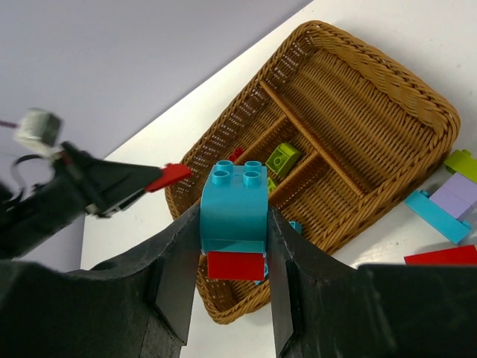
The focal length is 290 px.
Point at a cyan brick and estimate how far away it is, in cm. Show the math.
Location: (234, 201)
Endpoints: (200, 207), (267, 207)
Size in pixels = 267 - 200 = 67 px
Physical size ~ 3.2 cm
Distance = focal length * physical size / size in pixels = 290 * 3.2 / 67 = 13.9 cm
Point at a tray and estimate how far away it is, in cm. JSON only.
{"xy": [373, 74], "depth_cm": 38.6}
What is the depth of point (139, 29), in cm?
53.2
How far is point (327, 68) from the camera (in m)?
0.460
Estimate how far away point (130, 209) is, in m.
0.733
